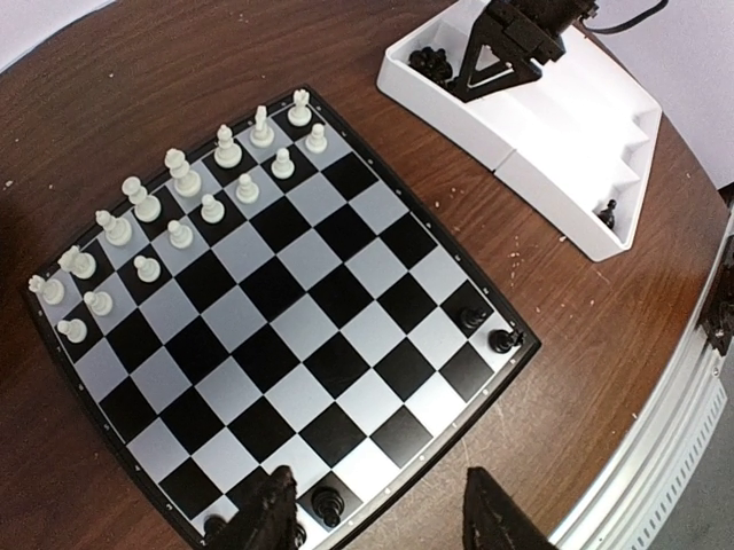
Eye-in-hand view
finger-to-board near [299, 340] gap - 154 millimetres
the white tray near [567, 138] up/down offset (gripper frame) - up 84 millimetres
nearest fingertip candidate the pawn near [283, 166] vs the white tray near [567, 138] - the pawn
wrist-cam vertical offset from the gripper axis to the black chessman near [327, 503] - down 118 millimetres
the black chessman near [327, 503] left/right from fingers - left 32 millimetres
